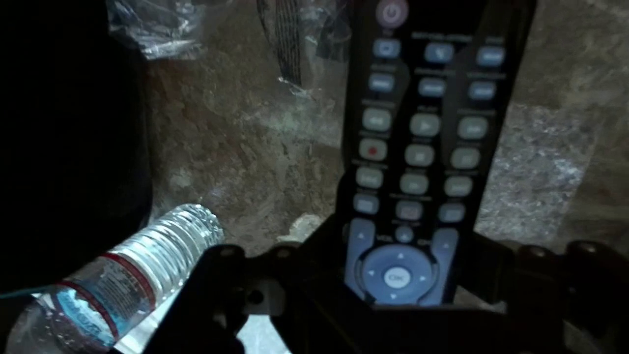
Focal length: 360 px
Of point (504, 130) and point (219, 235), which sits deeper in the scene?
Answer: point (219, 235)
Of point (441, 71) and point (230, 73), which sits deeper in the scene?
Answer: point (230, 73)
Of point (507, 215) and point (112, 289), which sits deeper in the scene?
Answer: point (112, 289)
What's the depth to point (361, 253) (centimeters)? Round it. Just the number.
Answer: 13
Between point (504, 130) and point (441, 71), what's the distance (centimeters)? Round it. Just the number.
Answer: 13
